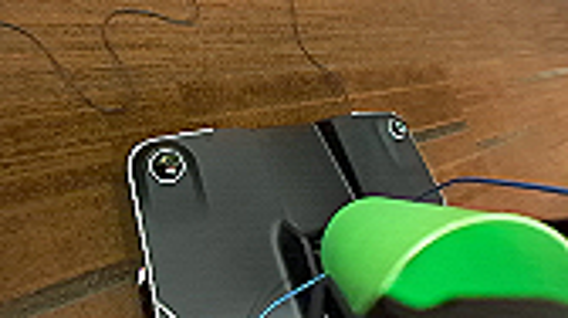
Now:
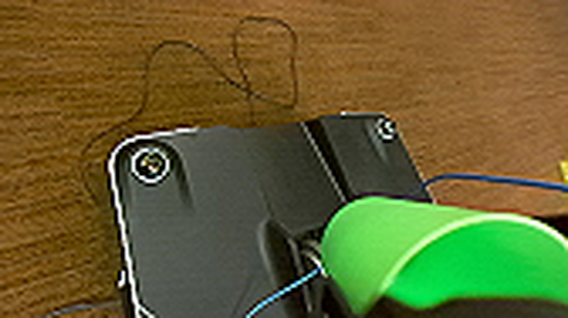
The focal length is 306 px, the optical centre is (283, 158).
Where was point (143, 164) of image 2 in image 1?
[160, 164]
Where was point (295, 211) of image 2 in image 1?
[308, 211]
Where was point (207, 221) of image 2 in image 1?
[222, 221]
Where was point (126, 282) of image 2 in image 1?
[146, 282]
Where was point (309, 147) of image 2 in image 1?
[319, 145]
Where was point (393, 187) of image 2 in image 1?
[405, 188]
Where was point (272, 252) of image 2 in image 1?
[285, 251]
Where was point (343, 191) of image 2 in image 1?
[353, 189]
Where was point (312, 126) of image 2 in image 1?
[323, 125]
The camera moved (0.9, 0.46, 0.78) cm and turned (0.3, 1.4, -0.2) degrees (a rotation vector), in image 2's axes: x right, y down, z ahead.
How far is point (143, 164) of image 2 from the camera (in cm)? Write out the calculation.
Same point in image 1: (160, 164)
Lens distortion: small
Without the rotation = (160, 164) rotated by (-0.3, -1.4, 0.2) degrees = (151, 165)
Shift in x = 151 − 143 = 8 px, too small to triangulate
Depth by eye ≈ 47.4 cm
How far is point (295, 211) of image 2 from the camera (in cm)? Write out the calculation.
Same point in image 1: (308, 211)
Lens distortion: small
Without the rotation = (308, 211) rotated by (-0.3, -1.4, 0.2) degrees = (300, 213)
Shift in x = 300 − 295 = 5 px, too small to triangulate
Depth by eye ≈ 58.7 cm
